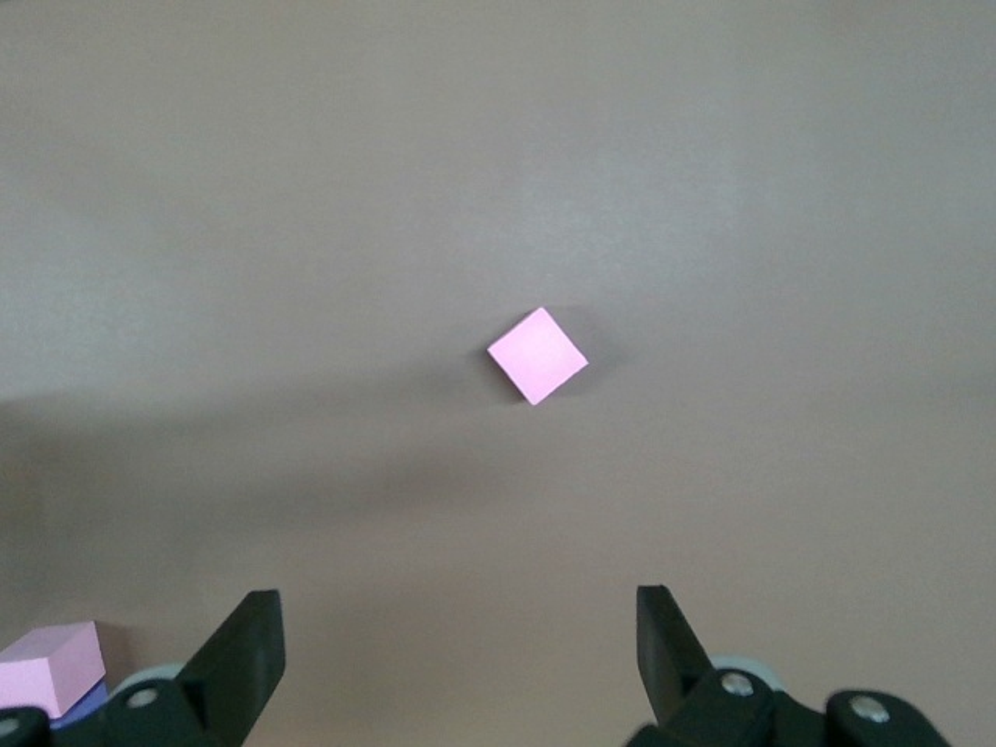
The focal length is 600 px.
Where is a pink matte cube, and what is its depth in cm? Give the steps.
Location: (537, 357)
Edges: (514, 326), (561, 385)
Span in pixels = sqrt((561 - 514)^2 + (385 - 326)^2) = 75 px
Actual span: about 6.3 cm
Distance = focal length * actual span / span in pixels = 600 * 6.3 / 75 = 50.4 cm
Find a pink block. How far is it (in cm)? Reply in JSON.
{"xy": [53, 665], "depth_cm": 53.5}
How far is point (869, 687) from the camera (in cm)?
61.0
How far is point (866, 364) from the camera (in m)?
0.569
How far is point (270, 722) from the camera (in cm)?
61.7
